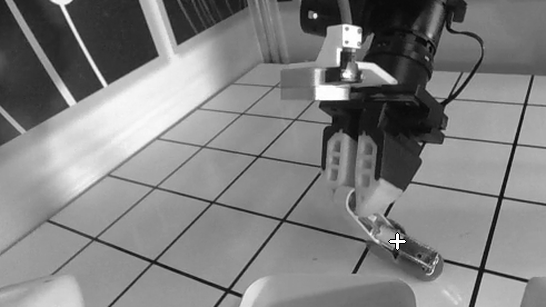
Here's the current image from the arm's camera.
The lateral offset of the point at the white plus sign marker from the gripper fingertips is 3.4 inches right.
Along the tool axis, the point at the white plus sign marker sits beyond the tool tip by 9.3 inches.
